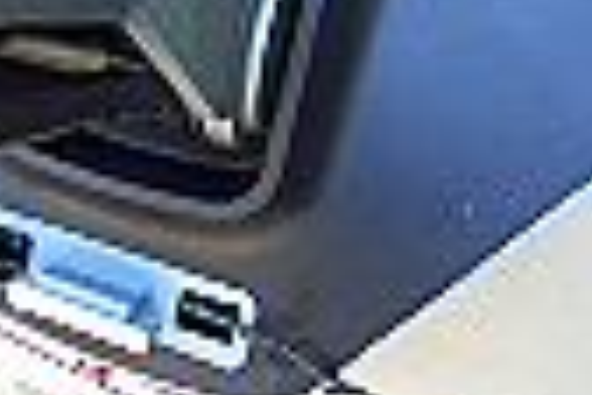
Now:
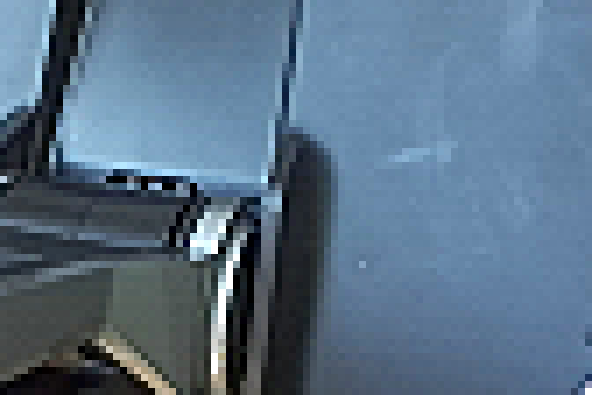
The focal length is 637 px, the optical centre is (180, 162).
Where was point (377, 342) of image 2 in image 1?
[424, 85]
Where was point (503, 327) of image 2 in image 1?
[567, 76]
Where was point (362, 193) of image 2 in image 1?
out of view
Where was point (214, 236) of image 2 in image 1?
out of view
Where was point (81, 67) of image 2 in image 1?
out of view
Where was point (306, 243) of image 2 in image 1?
out of view
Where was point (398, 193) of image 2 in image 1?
out of view
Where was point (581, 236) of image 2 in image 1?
out of view
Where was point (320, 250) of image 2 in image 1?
out of view
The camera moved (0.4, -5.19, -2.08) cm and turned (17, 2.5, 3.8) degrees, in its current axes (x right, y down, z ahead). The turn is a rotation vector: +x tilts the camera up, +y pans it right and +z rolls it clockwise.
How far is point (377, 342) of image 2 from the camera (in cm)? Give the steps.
In image 1: (424, 85)
Lens distortion: small
With the camera's turn undone = (424, 85) rotated by (-17, -2.5, -3.8) degrees = (394, 260)
Shift in y = 260 - 342 = -82 px
Pixels from centre = 260 - 162 = 98 px
Depth = (focal length * move down - pixels from centre * move ahead) / shift = (637 * (-5.19) - 98 * (-2.08)) / (-82) = (-3306.03 - (-203.84)) / (-82) = -3102.19 / (-82) = 37.8 cm
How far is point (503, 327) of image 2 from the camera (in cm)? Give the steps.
In image 1: (567, 76)
Lens distortion: small
With the camera's turn undone = (567, 76) rotated by (-17, -2.5, -3.8) degrees = (529, 242)
Shift in y = 242 - 327 = -85 px
Pixels from centre = 242 - 162 = 80 px
Depth = (focal length * move down - pixels from centre * move ahead) / shift = (637 * (-5.19) - 80 * (-2.08)) / (-85) = (-3306.03 - (-166.4)) / (-85) = -3139.63 / (-85) = 36.9 cm
